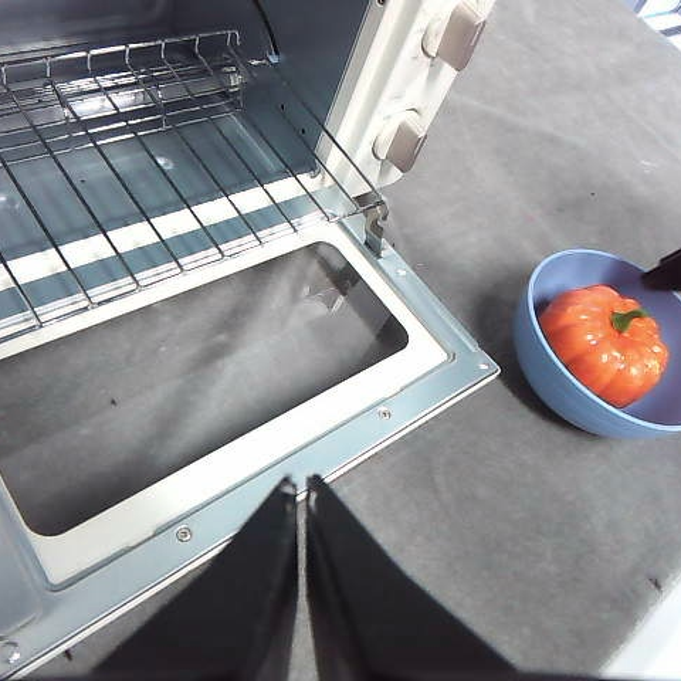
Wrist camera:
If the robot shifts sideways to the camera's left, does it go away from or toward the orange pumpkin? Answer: away from
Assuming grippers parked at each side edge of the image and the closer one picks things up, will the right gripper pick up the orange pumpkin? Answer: yes
